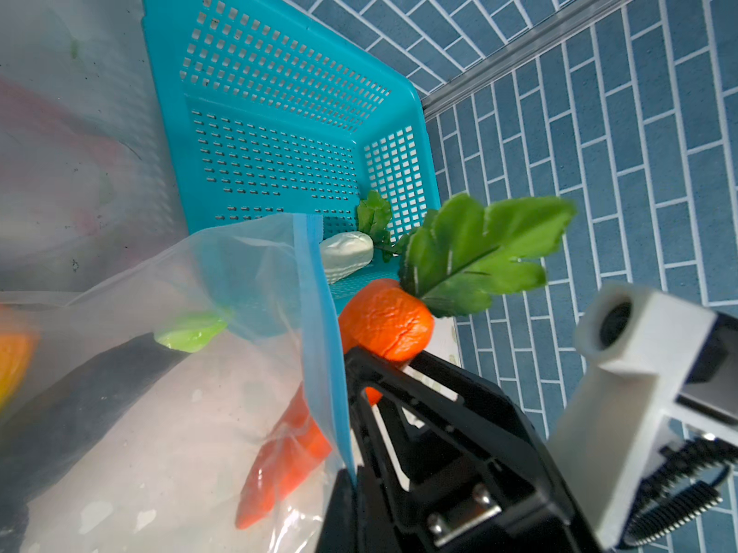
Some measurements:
Prompt: Estimate the extra distance from the camera to the spot at pixel (525, 17) compared with the spot at pixel (606, 432). Use mm.
Response: 473 millimeters

Prompt: What's the 3D distance the spot at pixel (690, 144) to the spot at pixel (257, 73) (mm)?
Response: 627 millimeters

Prompt: Distance of the spot at pixel (257, 73) from the lens (mm)?
Response: 319 millimeters

Prompt: In terms of distance from the camera, by what margin does the spot at pixel (690, 144) exceed the spot at pixel (356, 397) (mm)?
Response: 384 millimeters

Prompt: In terms of distance to the camera, which is greater: the spot at pixel (681, 211) or the spot at pixel (459, 181)?
Response: The spot at pixel (459, 181)

